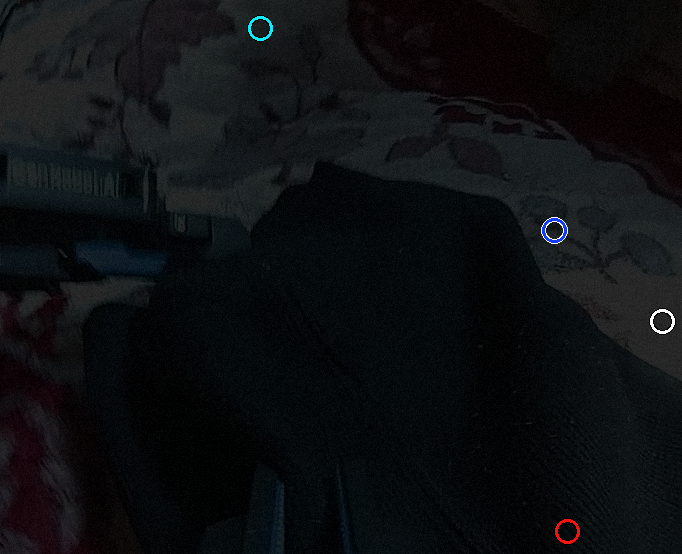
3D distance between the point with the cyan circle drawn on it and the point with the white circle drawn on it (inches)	15
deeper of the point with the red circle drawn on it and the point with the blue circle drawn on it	point with the blue circle drawn on it
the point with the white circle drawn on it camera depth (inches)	7
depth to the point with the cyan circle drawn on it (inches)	17
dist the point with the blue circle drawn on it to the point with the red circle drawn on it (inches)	7
